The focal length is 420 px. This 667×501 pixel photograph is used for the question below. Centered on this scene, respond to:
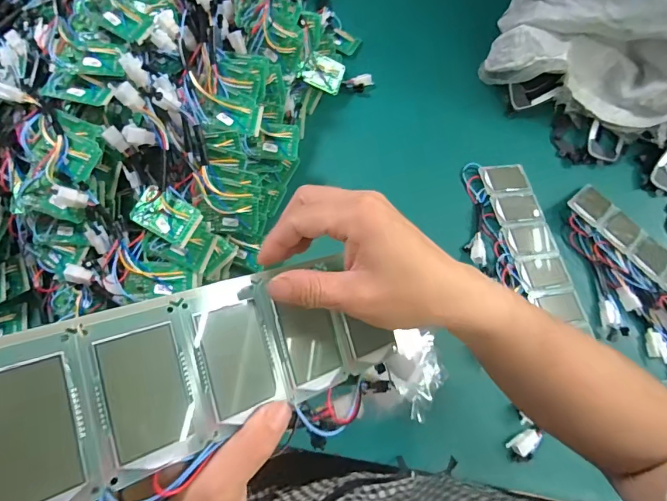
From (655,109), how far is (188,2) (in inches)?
27.36

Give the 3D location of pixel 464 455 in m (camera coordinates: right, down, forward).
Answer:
(0.159, 0.249, 0.535)

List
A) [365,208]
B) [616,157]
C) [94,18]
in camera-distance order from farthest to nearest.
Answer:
[616,157] > [94,18] > [365,208]

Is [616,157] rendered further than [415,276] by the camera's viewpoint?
Yes

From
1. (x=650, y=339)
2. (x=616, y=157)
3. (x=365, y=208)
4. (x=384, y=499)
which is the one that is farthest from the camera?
(x=616, y=157)

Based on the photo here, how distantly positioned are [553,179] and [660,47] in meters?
0.224

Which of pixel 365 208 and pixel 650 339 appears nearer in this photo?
pixel 365 208

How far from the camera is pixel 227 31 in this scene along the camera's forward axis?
1.779 feet

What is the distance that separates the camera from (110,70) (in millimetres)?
476

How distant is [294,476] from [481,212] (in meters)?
0.478

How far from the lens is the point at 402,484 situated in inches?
17.65

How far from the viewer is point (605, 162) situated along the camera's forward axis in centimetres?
66.4

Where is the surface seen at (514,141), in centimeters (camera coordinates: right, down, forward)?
(30.3, -18.6, 70.9)

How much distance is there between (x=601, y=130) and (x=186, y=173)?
2.074ft

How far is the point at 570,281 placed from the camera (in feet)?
1.938

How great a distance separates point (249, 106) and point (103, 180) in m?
0.206

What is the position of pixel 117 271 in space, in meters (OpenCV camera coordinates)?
(-0.250, 0.024, 0.468)

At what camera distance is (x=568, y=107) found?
0.666 m

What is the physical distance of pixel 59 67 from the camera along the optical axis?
0.456 metres

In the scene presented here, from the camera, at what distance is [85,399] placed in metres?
0.186

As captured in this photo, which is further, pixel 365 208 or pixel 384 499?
pixel 384 499

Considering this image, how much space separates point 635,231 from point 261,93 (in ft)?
1.833

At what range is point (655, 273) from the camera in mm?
585
